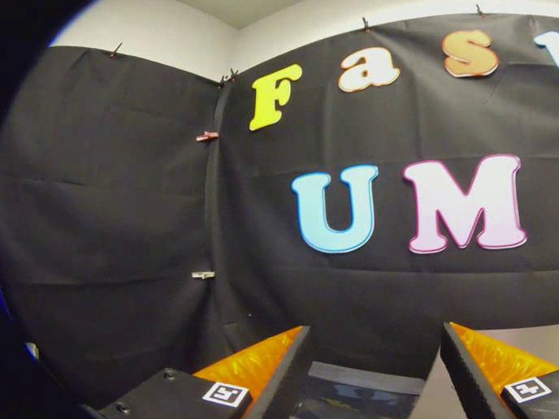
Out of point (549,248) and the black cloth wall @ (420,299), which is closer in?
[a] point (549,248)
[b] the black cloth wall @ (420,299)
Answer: [a]
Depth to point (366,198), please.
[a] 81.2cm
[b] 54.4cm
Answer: [a]
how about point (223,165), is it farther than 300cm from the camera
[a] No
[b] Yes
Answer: [a]
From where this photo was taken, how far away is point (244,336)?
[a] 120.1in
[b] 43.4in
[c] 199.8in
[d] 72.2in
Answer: [b]
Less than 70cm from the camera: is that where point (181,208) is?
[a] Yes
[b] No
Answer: [b]
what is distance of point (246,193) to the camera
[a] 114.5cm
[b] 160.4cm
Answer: [a]
